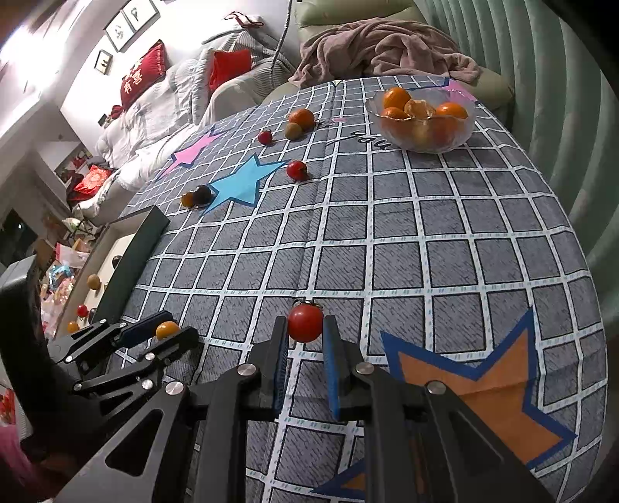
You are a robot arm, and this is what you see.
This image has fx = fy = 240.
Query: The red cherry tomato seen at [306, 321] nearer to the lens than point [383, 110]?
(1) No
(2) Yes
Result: (2)
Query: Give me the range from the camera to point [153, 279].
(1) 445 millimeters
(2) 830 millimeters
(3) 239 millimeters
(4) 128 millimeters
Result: (3)
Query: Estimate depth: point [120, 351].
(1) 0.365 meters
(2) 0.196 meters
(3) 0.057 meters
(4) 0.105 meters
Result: (2)
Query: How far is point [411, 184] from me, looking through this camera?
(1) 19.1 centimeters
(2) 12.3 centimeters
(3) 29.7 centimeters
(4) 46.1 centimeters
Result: (1)
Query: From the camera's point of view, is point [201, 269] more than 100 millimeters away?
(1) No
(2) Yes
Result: (2)
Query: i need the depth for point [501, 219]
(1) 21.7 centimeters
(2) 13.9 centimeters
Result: (2)
